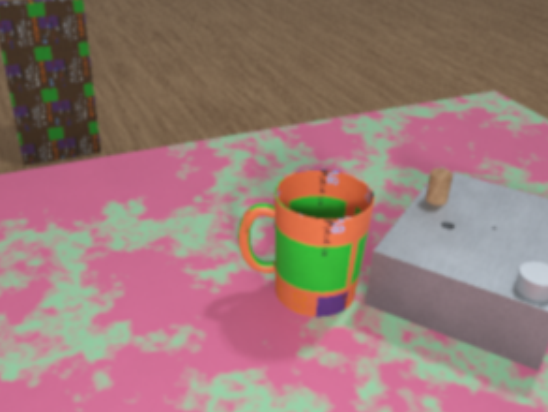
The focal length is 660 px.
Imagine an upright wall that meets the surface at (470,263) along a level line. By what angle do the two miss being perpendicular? About 0 degrees
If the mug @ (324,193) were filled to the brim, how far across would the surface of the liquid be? About 2.9 inches
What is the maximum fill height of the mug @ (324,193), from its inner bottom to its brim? About 3.6 inches
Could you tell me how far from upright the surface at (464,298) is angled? About 0 degrees
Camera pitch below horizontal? About 32 degrees
